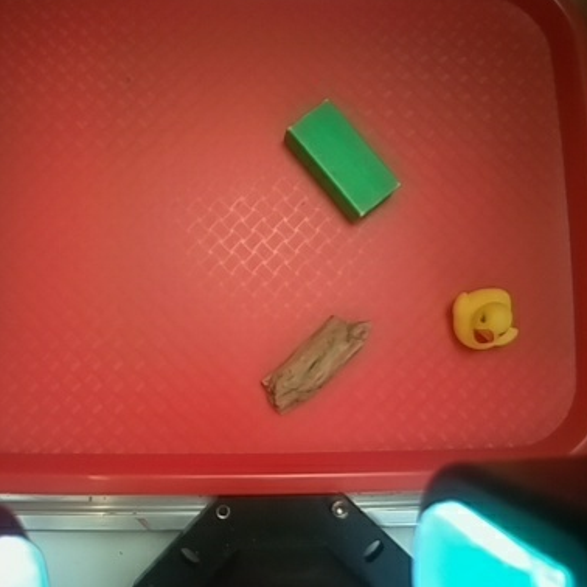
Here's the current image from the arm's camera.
From the look of it, the yellow duck at (483,320) is 10 inches from the camera.
The range from the camera to the red tray at (73,236) is 11 inches.
